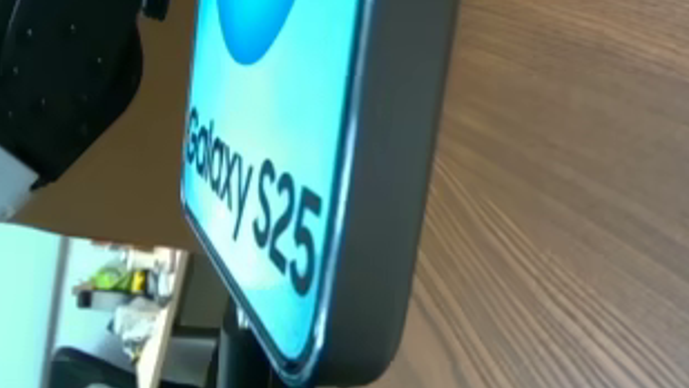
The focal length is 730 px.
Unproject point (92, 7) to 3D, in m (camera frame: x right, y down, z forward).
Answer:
(-0.081, -0.060, 0.223)

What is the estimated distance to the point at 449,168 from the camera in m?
0.568

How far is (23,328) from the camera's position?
2496mm

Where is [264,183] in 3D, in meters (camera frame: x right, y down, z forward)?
(-0.008, -0.001, 0.074)

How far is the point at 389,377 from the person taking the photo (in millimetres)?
612

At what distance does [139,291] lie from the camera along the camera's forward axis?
2329 millimetres

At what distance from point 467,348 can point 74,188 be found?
21.80 inches

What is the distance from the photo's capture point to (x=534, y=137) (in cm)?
47.9

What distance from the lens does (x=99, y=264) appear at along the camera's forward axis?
94.88 inches

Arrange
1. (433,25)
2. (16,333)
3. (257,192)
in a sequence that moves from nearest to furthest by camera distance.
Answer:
(433,25) < (257,192) < (16,333)

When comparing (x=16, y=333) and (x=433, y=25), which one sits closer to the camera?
(x=433, y=25)

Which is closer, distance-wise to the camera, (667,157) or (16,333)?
(667,157)

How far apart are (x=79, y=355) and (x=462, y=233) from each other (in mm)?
2250

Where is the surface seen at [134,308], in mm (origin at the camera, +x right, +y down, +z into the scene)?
(-691, 379, 2313)

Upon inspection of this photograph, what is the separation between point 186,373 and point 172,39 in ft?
6.557

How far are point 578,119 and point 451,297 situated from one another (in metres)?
0.165

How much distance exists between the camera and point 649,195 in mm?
386

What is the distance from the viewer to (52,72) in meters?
0.228

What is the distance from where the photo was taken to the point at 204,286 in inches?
96.15

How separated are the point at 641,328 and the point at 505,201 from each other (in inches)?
5.41

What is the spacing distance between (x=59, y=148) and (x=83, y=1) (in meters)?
0.052

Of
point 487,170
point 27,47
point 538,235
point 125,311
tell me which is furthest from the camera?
point 125,311

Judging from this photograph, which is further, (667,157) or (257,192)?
(667,157)
